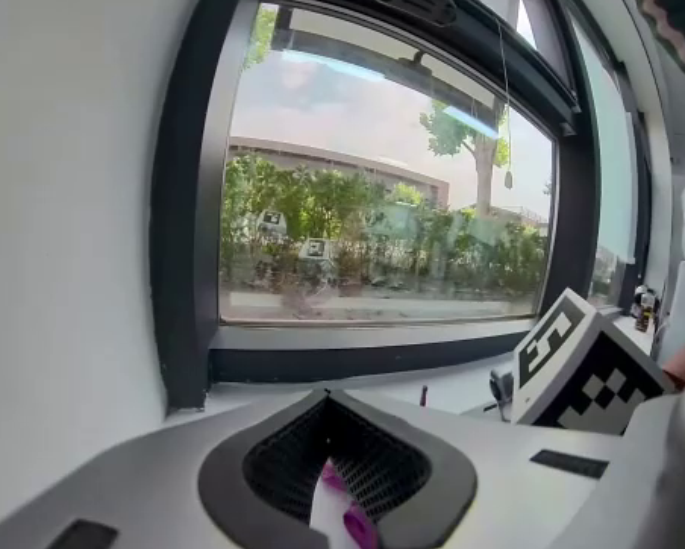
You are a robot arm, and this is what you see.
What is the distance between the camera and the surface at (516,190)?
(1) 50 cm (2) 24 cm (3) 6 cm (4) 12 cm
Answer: (1)
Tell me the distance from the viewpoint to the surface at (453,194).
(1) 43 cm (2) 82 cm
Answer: (1)
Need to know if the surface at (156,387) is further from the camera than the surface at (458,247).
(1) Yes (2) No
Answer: (2)
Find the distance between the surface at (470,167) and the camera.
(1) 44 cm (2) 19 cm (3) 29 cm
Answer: (1)
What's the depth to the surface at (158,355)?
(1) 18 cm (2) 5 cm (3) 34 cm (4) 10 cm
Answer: (1)
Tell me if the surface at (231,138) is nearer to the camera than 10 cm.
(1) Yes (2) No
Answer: (2)
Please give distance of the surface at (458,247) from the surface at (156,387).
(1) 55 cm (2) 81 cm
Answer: (1)
